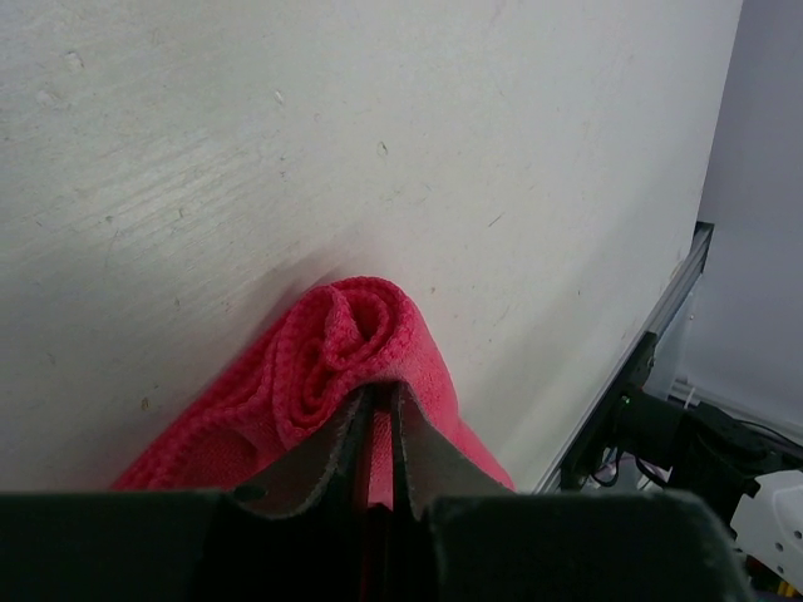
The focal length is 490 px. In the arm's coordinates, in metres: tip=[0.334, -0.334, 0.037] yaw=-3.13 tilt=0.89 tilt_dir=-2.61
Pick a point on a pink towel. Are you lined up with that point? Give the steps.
Pink towel: pixel (355, 331)
Where the gripper would land, going straight down: (323, 352)
Gap right in the image ≈ -0.004 m
Gap up in the image ≈ 0.018 m
Image right, in the arm's axes = (cos(yaw), sin(yaw)) = (cos(-3.13), sin(-3.13)) = (-1.000, -0.012)
Image up, in the arm's axes = (-sin(yaw), cos(yaw)) = (0.012, -1.000)
Move = gap right × image right + gap up × image up = -0.004 × (-1.000, -0.012) + 0.018 × (0.012, -1.000) = (0.004, -0.018) m
Goal = tip + move = (0.334, -0.334) + (0.004, -0.018) = (0.338, -0.352) m
Distance to move = √(0.004² + (-0.018)²) = 0.018 m
Lined up (within 0.02 m)? 0.018 < 0.02, so yes
